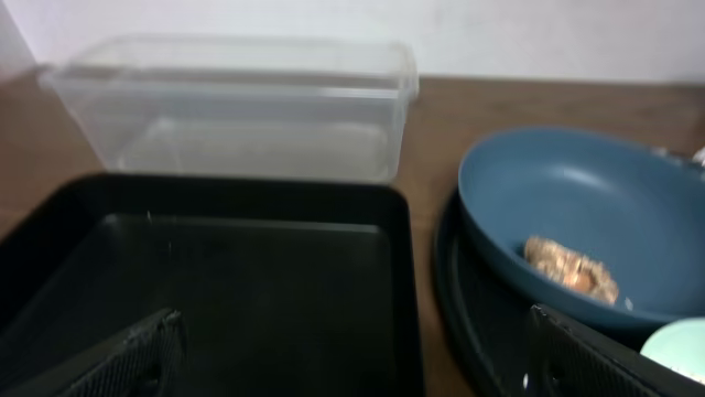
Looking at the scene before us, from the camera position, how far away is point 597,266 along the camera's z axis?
242mm

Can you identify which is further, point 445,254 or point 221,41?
point 221,41

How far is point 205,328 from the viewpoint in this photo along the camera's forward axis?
229mm

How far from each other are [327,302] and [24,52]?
2.208ft

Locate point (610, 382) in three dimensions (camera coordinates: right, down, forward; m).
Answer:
(0.047, 0.034, 0.065)

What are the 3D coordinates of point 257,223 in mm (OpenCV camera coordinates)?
(-83, 20, 302)

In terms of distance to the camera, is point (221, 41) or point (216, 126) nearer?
point (216, 126)

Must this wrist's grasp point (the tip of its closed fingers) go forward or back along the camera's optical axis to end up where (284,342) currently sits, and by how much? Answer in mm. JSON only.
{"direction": "forward", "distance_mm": 127}

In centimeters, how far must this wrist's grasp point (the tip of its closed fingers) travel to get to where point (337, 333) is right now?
14.3

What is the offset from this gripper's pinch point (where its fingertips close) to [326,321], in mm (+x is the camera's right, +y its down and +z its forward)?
(-18, 46, 139)

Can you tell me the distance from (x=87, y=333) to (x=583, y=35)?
26.08 inches

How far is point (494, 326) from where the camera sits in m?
0.231

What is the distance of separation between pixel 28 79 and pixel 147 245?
18.82 inches

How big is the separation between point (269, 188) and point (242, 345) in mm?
119

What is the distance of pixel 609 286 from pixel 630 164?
135 mm

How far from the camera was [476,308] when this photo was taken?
24.2cm

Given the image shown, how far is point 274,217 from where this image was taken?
301mm

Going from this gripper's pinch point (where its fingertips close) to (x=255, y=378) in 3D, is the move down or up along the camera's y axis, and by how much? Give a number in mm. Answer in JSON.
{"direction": "down", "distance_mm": 70}

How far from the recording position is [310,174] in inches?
13.55

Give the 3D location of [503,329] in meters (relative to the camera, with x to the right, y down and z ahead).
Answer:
(0.096, 0.084, 0.230)

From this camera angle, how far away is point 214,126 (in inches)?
12.11

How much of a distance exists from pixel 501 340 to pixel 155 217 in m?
0.286

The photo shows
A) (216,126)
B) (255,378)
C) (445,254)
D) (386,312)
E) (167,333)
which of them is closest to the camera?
(167,333)

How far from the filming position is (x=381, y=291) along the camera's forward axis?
25.3 centimetres

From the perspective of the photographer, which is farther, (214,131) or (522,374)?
(214,131)

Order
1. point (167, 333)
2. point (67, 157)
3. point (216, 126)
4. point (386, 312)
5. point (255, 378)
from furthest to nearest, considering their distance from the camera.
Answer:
point (67, 157)
point (216, 126)
point (386, 312)
point (255, 378)
point (167, 333)

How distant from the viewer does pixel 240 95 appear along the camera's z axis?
282 mm
